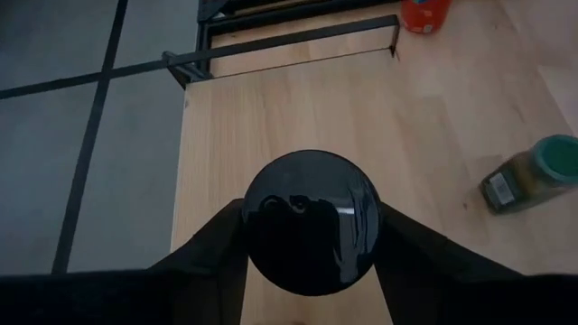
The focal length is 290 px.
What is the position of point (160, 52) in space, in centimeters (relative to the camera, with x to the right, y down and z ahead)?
(-78.8, -67.9, 174.6)

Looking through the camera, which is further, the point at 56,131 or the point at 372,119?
the point at 56,131

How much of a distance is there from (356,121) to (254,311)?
0.16 m

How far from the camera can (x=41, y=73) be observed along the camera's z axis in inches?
72.92

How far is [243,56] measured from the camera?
1.647 feet

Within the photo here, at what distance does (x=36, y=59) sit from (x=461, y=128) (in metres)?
2.55

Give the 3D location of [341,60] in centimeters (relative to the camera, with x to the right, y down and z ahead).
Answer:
(4.6, -9.6, 26.8)

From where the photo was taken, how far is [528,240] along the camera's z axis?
1.044 ft

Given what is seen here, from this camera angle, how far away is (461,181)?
0.36 metres

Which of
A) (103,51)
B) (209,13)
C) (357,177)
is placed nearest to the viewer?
(357,177)

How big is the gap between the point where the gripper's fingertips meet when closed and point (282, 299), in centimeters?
11.2

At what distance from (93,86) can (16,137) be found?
1.660ft

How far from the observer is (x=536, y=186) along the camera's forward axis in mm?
257

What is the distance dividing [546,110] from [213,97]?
416mm

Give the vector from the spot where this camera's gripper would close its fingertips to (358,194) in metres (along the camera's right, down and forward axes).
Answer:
(0.009, -0.011, -0.024)

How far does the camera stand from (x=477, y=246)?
32.4cm

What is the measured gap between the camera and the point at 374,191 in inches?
3.46

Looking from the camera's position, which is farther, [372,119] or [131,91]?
[131,91]

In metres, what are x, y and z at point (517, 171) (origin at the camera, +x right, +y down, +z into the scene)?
(0.213, 0.006, 0.272)

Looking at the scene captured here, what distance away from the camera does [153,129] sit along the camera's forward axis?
150.7cm

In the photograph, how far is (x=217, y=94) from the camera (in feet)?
0.91

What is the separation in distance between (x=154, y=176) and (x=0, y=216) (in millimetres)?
823

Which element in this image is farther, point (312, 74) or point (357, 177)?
point (312, 74)

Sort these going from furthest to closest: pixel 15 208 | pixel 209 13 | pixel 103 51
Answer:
pixel 103 51 → pixel 15 208 → pixel 209 13

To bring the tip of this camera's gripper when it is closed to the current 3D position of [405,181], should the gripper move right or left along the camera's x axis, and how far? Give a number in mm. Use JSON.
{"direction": "right", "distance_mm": 73}

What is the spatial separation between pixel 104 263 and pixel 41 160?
757 mm

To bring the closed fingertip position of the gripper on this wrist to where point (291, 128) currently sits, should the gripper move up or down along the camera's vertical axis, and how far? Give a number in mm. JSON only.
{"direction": "up", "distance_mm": 50}
